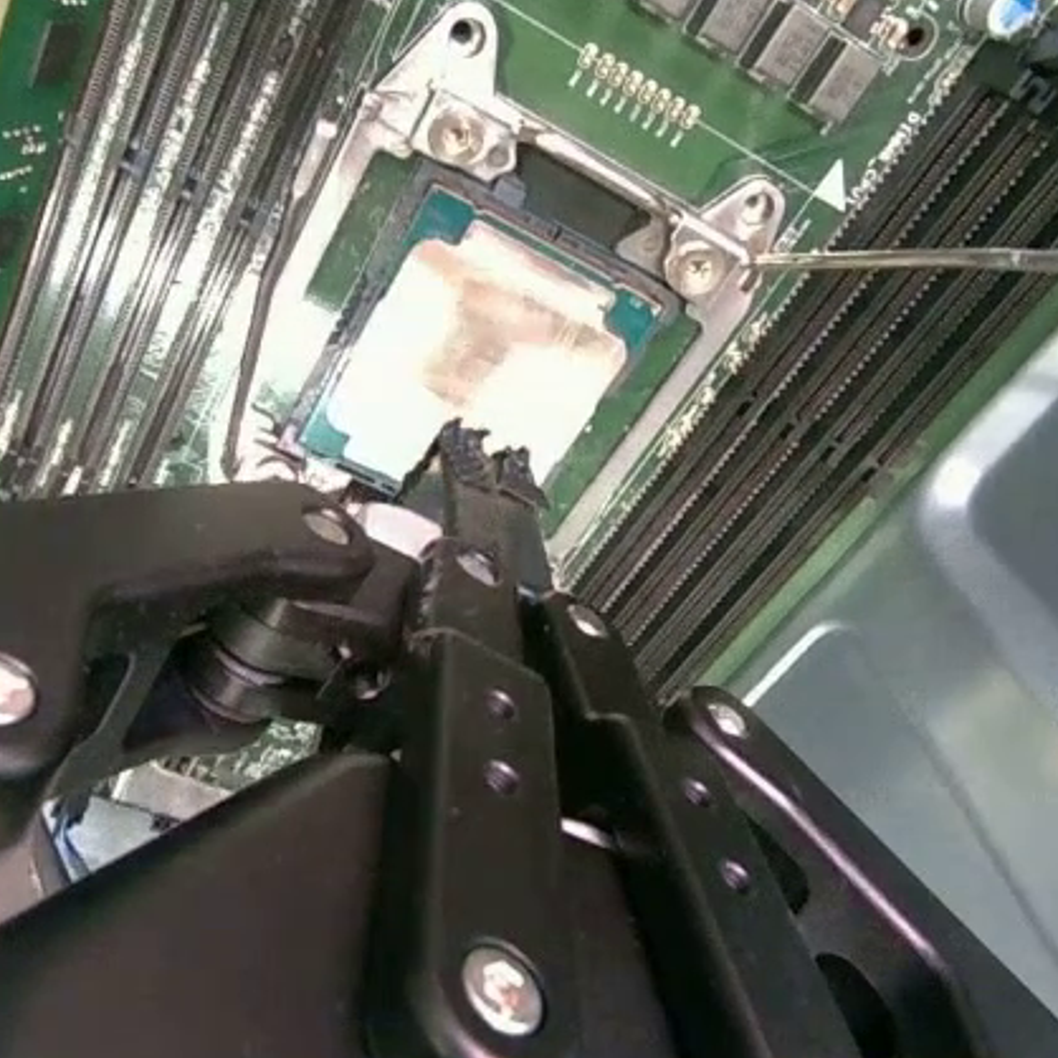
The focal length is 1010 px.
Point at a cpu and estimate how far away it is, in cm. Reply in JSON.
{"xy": [479, 348], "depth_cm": 17.3}
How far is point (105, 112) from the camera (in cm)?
15.5
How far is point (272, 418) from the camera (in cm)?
18.6
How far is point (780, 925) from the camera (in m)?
0.082
